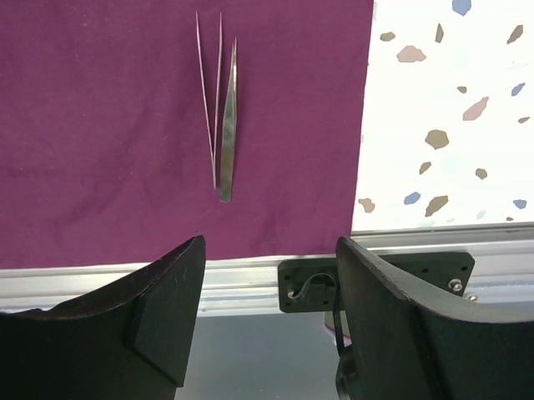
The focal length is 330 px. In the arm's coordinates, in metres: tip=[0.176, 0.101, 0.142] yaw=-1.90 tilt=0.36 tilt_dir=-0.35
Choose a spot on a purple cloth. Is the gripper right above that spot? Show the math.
Purple cloth: pixel (106, 167)
Where the gripper would land: (270, 146)
Gap right in the image ≈ -0.136 m
Gap up in the image ≈ -0.017 m
Image right, in the arm's axes = (cos(yaw), sin(yaw)) = (cos(-1.90), sin(-1.90)) = (-0.323, -0.946)
Image up, in the arm's axes = (-sin(yaw), cos(yaw)) = (0.946, -0.323)
Move = gap right * image right + gap up * image up = -0.136 * (-0.323, -0.946) + (-0.017) * (0.946, -0.323) = (0.028, 0.134) m
Goal = tip + move = (0.176, 0.101) + (0.028, 0.134) = (0.204, 0.235) m
Length of the move = sqrt(0.028^2 + 0.134^2) = 0.137 m
Lined up (within 0.02 m)? 0.137 >= 0.02, so no
